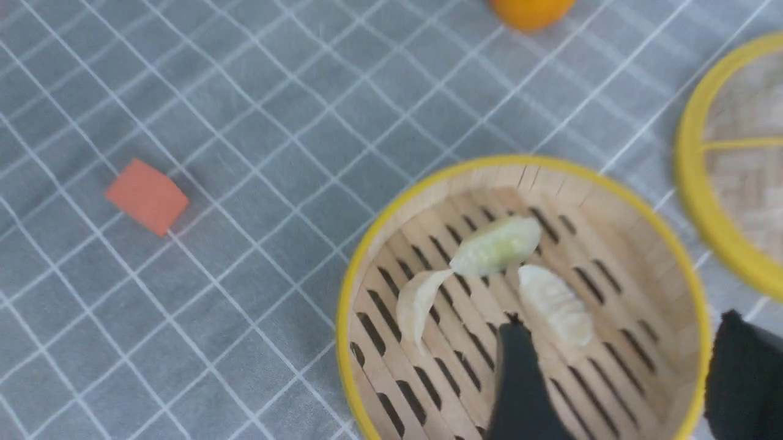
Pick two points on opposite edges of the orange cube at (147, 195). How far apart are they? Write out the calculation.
Physical span ≈ 4.0 cm
Opposite edges: (132, 217), (164, 174)
Apparent span = √((164 − 132)² + (217 − 174)²) = 54 px
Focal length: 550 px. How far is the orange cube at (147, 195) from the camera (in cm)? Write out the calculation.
Distance = focal length × physical span ÷ apparent span = 550 × 4.0 ÷ 54 = 40.7 cm
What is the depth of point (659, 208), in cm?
42.5
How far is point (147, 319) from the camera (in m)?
0.425
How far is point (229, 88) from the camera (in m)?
0.503
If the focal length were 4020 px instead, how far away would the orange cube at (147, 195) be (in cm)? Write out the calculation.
Distance = focal length × physical span ÷ apparent span = 4020 × 4.0 ÷ 54 = 297.8 cm
